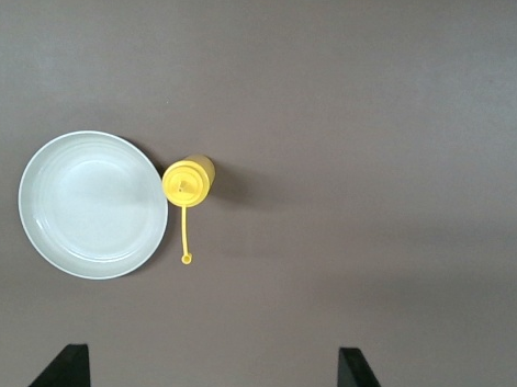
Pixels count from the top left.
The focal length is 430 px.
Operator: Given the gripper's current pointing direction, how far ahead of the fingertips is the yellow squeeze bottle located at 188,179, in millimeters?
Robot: 259
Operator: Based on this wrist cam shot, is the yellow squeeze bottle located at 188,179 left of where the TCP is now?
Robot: Yep
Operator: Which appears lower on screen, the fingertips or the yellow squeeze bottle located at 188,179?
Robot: The fingertips
